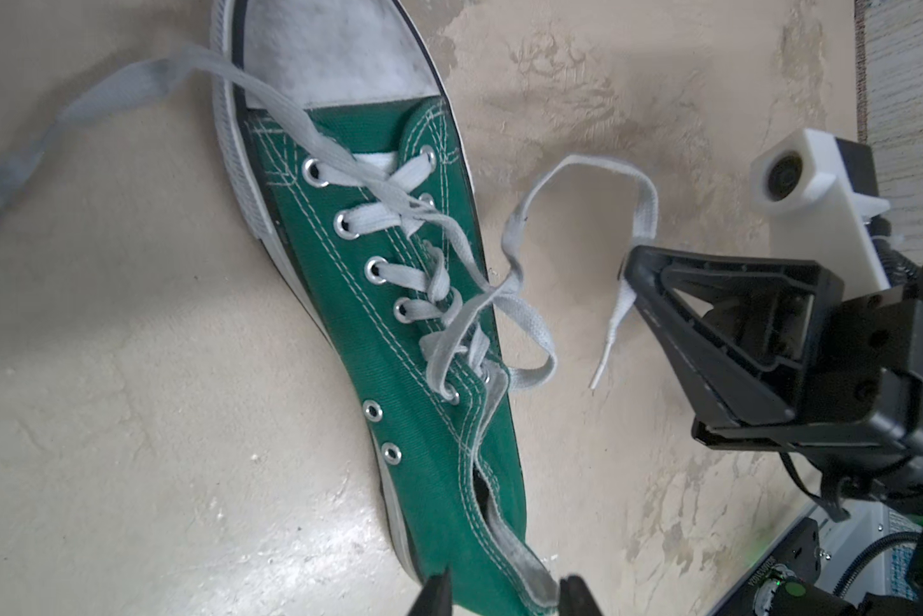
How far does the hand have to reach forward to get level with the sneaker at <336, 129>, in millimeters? Around 103 millimeters to go.
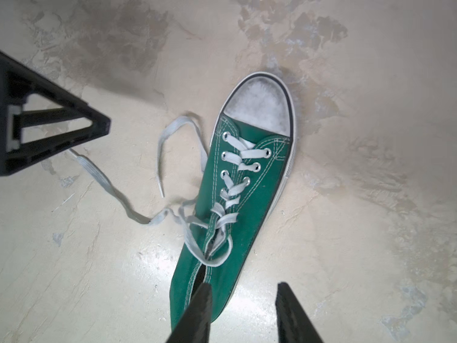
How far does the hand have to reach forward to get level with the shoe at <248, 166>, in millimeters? Around 122 millimeters to go.
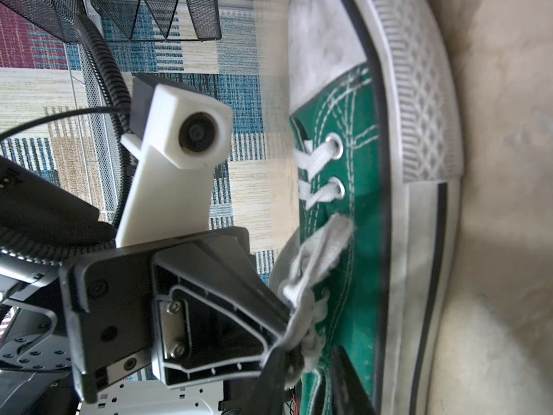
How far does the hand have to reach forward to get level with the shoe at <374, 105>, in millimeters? Around 26 millimeters to go.
